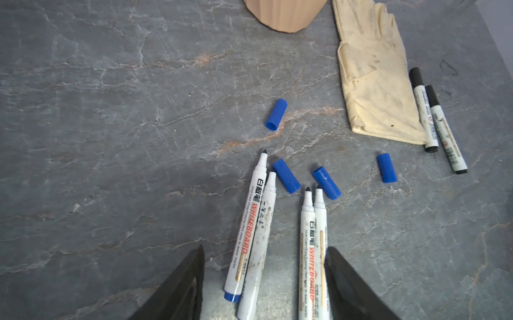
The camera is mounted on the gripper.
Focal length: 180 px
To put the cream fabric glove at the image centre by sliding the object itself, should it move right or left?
left

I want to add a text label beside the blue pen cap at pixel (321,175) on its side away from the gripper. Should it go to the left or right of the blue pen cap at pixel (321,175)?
right

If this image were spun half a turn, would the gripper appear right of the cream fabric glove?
yes

